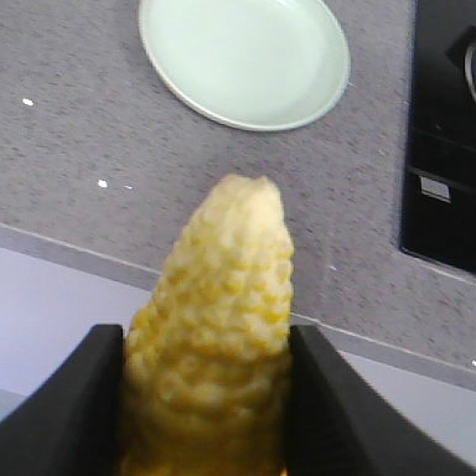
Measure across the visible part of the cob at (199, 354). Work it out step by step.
True span ≈ 2.9 cm
Endpoints: (125, 354), (289, 356)
Span in the image = √((289 - 125)² + (356 - 354)²) = 164 px
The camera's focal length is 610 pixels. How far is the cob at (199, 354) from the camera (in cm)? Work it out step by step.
Depth = focal length · true span / span in the image = 610 · 2.9 / 164 = 10.8 cm
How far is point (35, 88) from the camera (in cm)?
49.8
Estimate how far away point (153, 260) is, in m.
0.461
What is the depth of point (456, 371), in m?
0.496
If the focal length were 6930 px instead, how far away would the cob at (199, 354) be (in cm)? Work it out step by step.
Depth = focal length · true span / span in the image = 6930 · 2.9 / 164 = 122.5 cm
